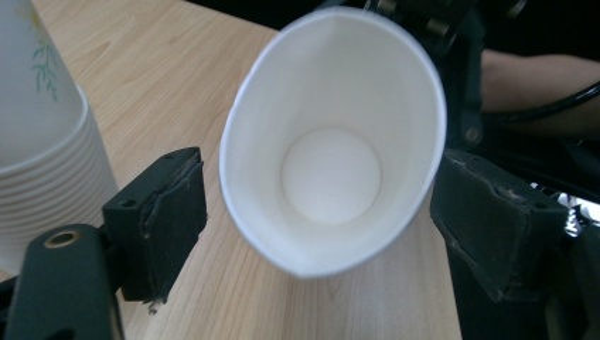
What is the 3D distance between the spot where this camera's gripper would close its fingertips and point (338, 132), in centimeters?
2.1

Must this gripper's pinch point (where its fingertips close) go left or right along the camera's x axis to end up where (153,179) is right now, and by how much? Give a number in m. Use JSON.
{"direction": "left", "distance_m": 0.049}

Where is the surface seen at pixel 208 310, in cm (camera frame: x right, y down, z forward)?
(-5.6, 8.9, 19.1)

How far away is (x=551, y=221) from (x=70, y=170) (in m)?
0.174

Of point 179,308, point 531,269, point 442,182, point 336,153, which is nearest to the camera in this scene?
point 531,269

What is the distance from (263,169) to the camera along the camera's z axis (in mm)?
107

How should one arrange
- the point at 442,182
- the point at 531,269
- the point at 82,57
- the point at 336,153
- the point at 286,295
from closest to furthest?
the point at 531,269 < the point at 442,182 < the point at 336,153 < the point at 286,295 < the point at 82,57

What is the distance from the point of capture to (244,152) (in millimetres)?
100

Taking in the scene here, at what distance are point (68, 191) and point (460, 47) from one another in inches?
8.05

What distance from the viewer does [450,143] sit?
0.144 m

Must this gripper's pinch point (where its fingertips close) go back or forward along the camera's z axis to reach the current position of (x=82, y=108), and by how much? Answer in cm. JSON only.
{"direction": "forward", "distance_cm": 2.9}

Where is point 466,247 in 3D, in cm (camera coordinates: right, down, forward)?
(4.3, 2.0, 7.8)

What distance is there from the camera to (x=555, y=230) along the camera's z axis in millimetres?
63

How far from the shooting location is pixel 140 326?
0.177 meters

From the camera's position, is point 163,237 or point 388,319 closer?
point 163,237

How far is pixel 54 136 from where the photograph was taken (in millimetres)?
126

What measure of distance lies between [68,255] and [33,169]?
0.286ft

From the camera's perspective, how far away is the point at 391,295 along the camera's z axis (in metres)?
0.230

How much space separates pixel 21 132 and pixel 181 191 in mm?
79

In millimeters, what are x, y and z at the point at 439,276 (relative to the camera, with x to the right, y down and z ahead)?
(116, 89, 251)

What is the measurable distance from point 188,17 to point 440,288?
444mm

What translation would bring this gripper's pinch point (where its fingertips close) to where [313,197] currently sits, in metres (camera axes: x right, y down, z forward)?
(-0.005, 0.004, 0.003)

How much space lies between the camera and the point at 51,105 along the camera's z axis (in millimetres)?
122

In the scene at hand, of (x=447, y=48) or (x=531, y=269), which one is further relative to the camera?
(x=447, y=48)

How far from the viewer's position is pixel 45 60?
0.116m

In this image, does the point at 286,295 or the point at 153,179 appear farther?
the point at 286,295

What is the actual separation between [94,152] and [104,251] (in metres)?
0.109
